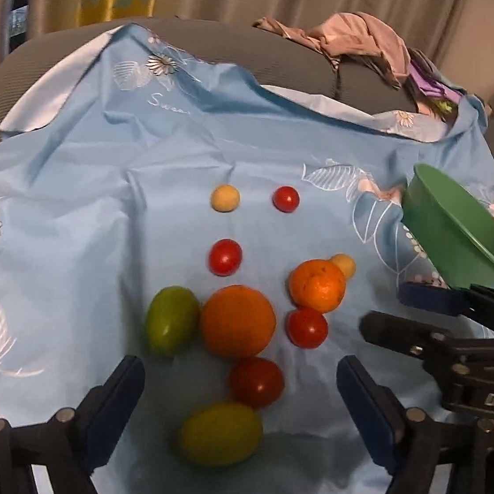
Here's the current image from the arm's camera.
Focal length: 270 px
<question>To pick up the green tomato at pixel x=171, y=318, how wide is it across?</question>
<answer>about 3.1 centimeters</answer>
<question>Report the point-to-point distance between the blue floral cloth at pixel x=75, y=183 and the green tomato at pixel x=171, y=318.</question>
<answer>about 17.8 centimeters</answer>
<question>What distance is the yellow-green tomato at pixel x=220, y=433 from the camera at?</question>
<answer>about 11.6 centimeters</answer>
